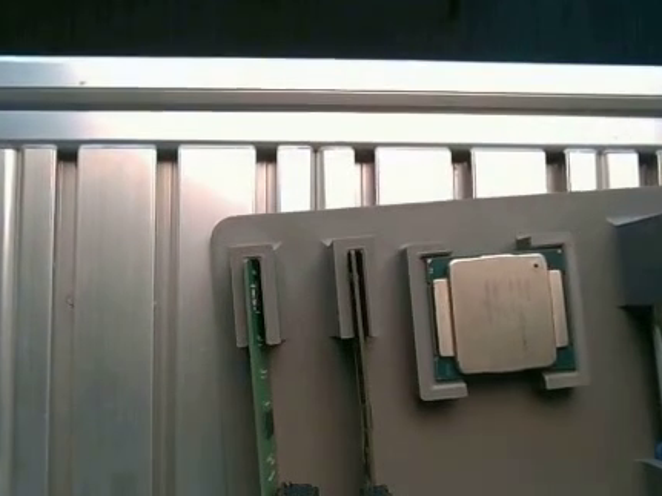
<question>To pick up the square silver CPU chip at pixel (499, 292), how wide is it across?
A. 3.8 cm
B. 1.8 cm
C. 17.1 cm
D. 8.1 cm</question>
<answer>A</answer>
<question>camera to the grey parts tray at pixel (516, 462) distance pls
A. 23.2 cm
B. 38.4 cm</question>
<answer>A</answer>
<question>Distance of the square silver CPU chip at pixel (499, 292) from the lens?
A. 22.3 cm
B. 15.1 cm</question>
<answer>A</answer>
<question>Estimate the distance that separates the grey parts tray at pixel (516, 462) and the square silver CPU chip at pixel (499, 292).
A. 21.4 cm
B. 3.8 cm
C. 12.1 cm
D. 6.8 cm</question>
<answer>D</answer>
